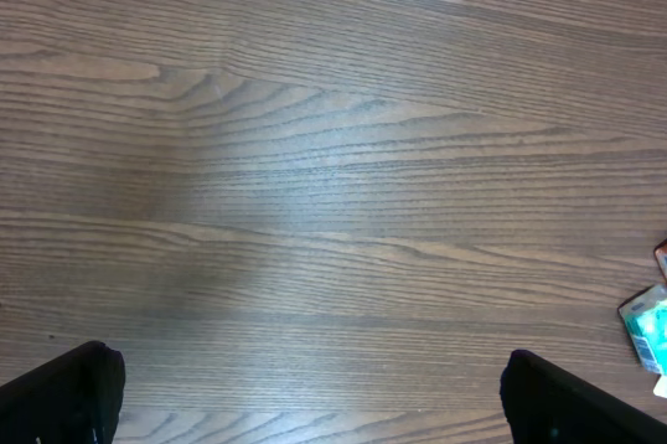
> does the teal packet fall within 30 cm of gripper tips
no
